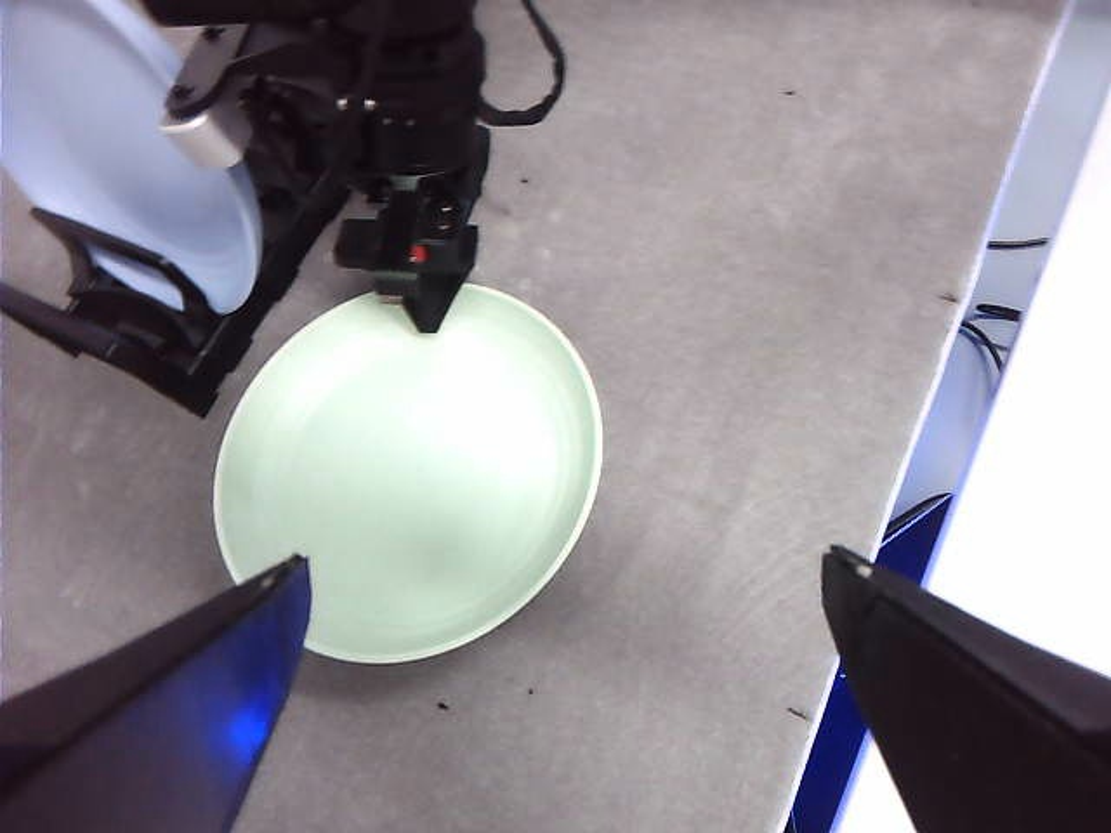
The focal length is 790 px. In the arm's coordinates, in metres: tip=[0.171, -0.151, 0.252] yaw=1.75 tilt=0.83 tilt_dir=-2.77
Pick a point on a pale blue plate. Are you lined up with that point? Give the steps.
Pale blue plate: pixel (122, 146)
Where the gripper would land if lowered straight down: (687, 715)
Error right in the image ≈ -0.274 m
Error up in the image ≈ 0.286 m
Image right, in the arm's axes = (cos(yaw), sin(yaw)) = (cos(1.75), sin(1.75)) = (-0.178, 0.984)
Image up, in the arm's axes = (-sin(yaw), cos(yaw)) = (-0.984, -0.178)
Move = error right × image right + error up × image up = -0.274 × (-0.178, 0.984) + 0.286 × (-0.984, -0.178) = (-0.233, -0.321) m
Target = tip + move = (0.171, -0.151) + (-0.233, -0.321) = (-0.062, -0.472) m
Length of the move = √((-0.233)² + (-0.321)²) = 0.397 m
Lined up (within 0.02 m)? 0.397 ≥ 0.02, so no
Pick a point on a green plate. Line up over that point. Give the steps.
Green plate: pixel (408, 478)
Where the gripper would land if lowered straight down: (687, 715)
Error right in the image ≈ -0.136 m
Error up in the image ≈ 0.119 m
Image right, in the arm's axes = (cos(yaw), sin(yaw)) = (cos(1.75), sin(1.75)) = (-0.178, 0.984)
Image up, in the arm's axes = (-sin(yaw), cos(yaw)) = (-0.984, -0.178)
Move = error right × image right + error up × image up = -0.136 × (-0.178, 0.984) + 0.119 × (-0.984, -0.178) = (-0.093, -0.155) m
Target = tip + move = (0.171, -0.151) + (-0.093, -0.155) = (0.078, -0.306) m
Length of the move = √((-0.093)² + (-0.155)²) = 0.181 m
Already lined up (within 0.02 m)? 0.181 ≥ 0.02, so no
